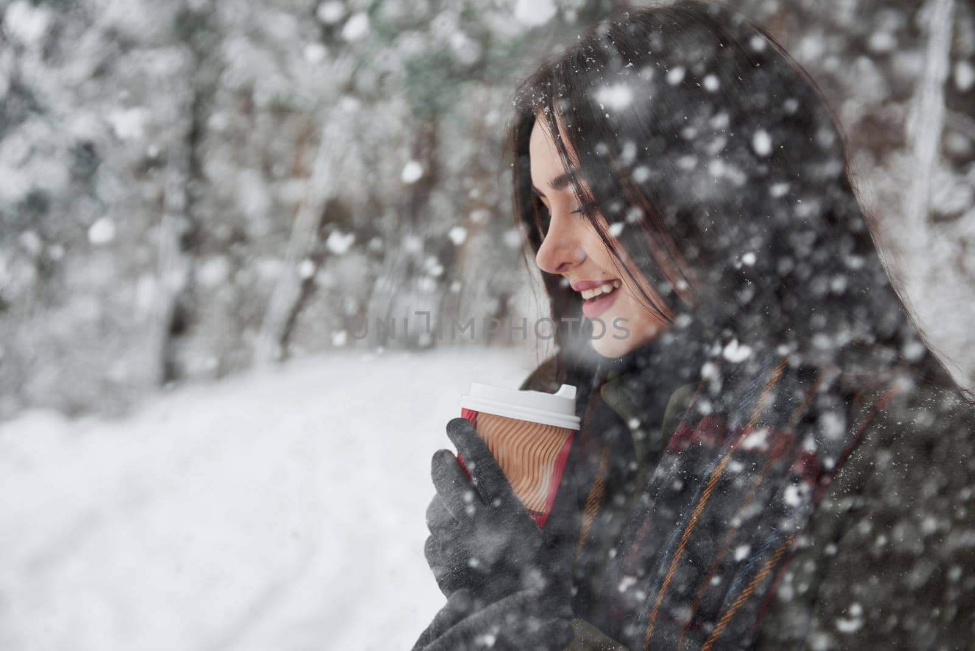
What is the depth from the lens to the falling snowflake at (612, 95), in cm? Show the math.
Edges: (595, 97), (633, 97)
Physical size across the view ≈ 2.5 cm
Size in pixels = 633 - 595 = 38 px
Focal length ≈ 1090 px
Distance from the camera = focal length × physical size / size in pixels = 1090 × 2.5 / 38 = 71.7 cm
